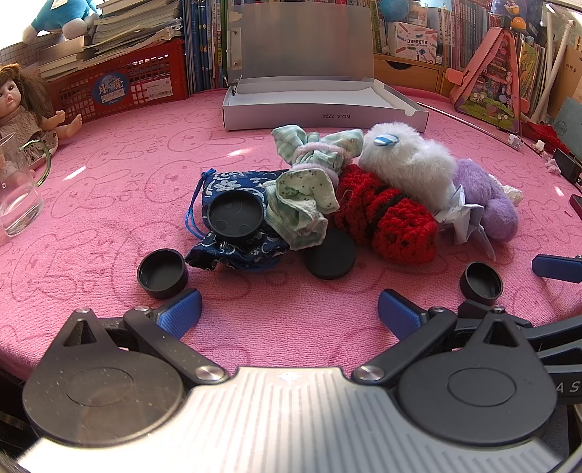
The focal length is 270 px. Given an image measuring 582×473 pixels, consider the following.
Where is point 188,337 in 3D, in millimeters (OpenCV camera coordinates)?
(-57, 60, 135)

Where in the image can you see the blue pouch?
(223, 183)

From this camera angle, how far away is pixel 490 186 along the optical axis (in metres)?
0.174

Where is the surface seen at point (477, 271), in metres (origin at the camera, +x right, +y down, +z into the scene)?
(0.133, 0.030, 0.159)

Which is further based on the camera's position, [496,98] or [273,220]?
[496,98]

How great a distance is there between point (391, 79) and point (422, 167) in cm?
53.6

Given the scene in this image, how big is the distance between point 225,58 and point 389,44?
40.0 centimetres

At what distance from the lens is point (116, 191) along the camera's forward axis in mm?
240

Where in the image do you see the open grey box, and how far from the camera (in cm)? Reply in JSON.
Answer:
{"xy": [323, 108], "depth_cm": 32.7}

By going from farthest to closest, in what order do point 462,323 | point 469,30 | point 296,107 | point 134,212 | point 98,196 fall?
1. point 469,30
2. point 296,107
3. point 98,196
4. point 134,212
5. point 462,323

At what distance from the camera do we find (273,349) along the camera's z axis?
5.22 inches

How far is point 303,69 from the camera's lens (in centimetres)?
50.5

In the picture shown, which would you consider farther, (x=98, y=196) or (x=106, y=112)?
(x=106, y=112)

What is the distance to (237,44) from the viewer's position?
18.35 inches

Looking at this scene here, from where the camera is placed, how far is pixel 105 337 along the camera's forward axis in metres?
0.066

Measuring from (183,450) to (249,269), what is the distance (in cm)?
12.6

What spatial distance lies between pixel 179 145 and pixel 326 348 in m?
0.296

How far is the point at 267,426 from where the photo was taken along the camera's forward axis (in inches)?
1.71

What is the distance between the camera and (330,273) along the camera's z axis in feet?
0.526
